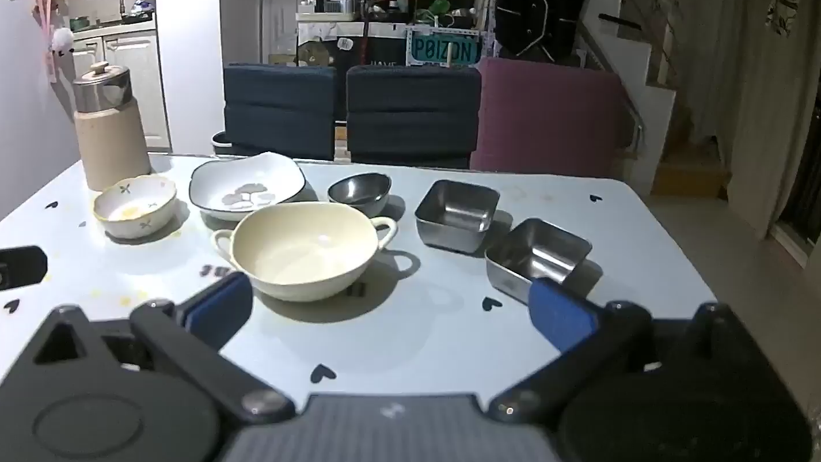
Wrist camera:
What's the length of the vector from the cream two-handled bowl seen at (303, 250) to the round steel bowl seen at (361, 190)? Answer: 15.0 centimetres
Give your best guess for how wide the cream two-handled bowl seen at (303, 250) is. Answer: 18.1 centimetres
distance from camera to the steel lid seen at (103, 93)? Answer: 60.3 centimetres
